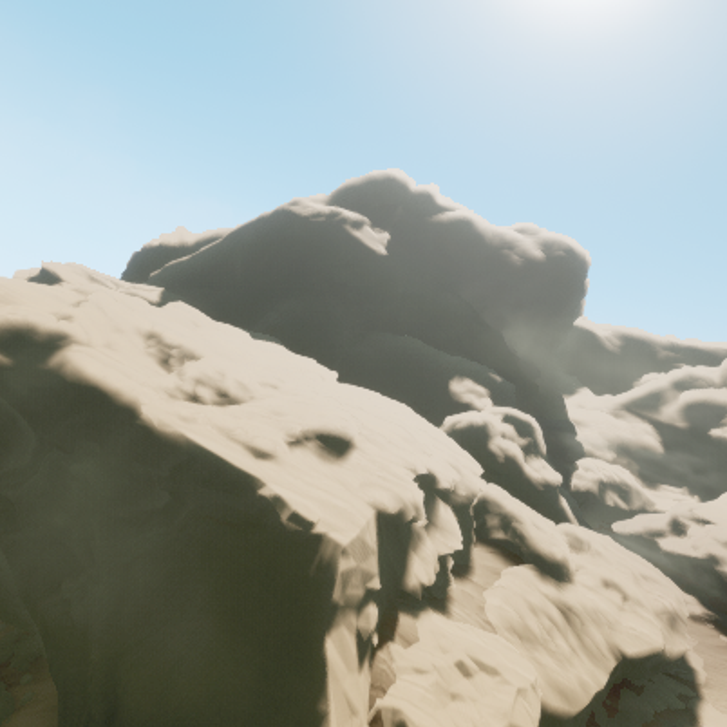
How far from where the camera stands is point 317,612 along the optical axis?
17897 millimetres

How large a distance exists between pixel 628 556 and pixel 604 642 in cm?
977

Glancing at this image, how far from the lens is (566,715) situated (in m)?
24.9

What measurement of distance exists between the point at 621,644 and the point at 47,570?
24657mm

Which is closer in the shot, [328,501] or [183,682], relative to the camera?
[183,682]

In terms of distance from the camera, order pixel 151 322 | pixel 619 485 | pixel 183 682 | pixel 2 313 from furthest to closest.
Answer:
pixel 619 485 > pixel 151 322 > pixel 2 313 > pixel 183 682

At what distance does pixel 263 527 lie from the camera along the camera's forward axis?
18.8 metres

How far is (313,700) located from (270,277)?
4700 cm

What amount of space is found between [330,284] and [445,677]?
4264 centimetres

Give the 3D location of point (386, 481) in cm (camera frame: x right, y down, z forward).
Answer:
(75, 453, 2388)

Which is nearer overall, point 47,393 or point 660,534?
point 47,393

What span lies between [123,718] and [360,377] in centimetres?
3696

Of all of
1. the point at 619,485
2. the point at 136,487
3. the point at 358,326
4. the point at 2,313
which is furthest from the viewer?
the point at 619,485

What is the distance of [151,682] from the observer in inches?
628

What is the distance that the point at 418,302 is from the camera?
2494 inches

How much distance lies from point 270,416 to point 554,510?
2477cm

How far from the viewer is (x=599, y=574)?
33.0 metres

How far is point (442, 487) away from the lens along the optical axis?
1132 inches

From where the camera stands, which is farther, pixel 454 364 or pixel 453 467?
pixel 454 364

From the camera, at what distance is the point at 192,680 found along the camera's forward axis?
15.8 m

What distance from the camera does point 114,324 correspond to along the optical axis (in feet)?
85.5

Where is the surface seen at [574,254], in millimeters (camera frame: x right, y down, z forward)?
(25517, -13859, 72482)

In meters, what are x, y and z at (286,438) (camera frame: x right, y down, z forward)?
(-3.17, 2.85, 23.33)
